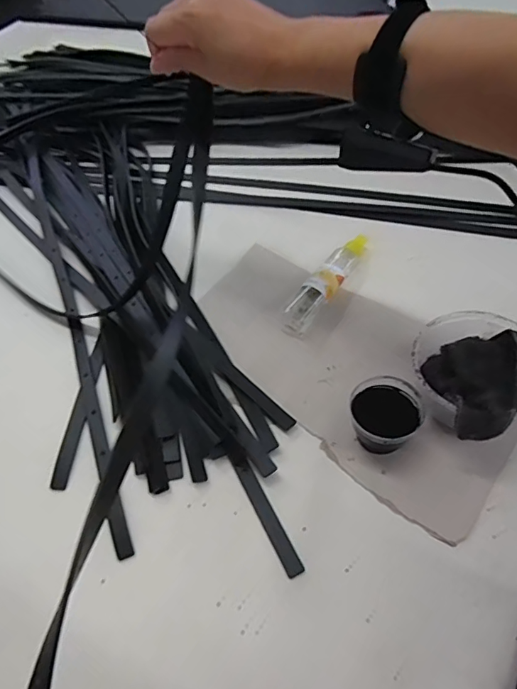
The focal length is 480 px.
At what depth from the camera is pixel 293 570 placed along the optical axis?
37.3 cm

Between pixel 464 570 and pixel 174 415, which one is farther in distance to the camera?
pixel 174 415

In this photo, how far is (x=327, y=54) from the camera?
0.350 meters

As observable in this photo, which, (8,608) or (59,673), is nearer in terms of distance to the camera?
(59,673)

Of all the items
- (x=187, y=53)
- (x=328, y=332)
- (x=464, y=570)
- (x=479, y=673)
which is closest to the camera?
(x=479, y=673)

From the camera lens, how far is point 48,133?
0.813 metres

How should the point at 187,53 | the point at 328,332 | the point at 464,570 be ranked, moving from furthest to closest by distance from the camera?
1. the point at 328,332
2. the point at 187,53
3. the point at 464,570

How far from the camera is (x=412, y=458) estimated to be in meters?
0.429

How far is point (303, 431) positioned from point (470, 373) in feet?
0.515

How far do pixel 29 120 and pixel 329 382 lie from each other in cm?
70.2

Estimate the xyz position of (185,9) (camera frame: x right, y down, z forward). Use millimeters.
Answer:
(-53, -245, 381)

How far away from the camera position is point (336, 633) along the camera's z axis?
34.3cm

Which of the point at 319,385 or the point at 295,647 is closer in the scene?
the point at 295,647

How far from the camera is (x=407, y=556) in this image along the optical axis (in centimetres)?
37.3

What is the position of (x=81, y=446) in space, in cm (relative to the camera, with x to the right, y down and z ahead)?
(-17.1, 10.1, 45.7)

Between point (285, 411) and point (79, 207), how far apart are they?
1.431 feet

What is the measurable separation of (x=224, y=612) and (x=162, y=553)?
7.2cm

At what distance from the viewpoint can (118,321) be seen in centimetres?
54.3

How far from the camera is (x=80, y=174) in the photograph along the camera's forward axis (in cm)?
74.1

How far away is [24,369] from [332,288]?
352 mm

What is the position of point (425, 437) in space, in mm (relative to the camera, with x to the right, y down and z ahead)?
(154, 87, 438)

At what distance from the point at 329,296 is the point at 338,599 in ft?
1.032

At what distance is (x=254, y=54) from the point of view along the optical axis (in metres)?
0.381
